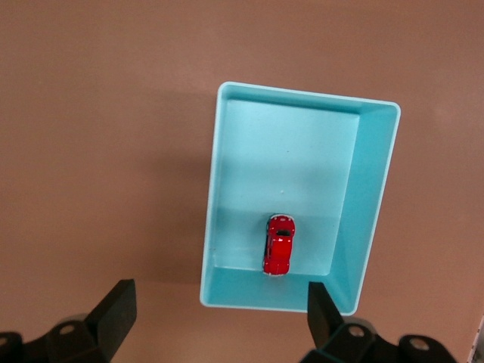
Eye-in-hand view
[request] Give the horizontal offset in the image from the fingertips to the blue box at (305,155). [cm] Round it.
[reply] It's 12cm right.
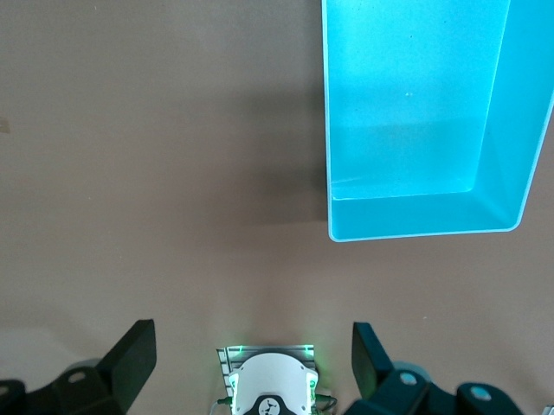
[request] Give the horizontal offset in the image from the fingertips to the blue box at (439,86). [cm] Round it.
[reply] It's 23cm right.
